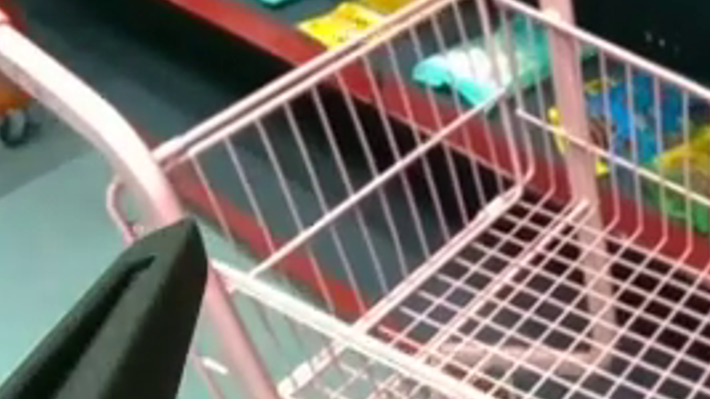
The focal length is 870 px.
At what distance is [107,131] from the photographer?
474 mm

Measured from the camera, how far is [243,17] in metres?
1.312

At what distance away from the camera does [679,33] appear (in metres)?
1.085

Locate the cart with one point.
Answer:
(325, 81)

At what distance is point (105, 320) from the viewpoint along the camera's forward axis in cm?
11.4

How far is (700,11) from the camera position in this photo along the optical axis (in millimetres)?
1048

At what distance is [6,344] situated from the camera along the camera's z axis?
1.669m

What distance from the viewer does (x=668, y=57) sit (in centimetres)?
109.4
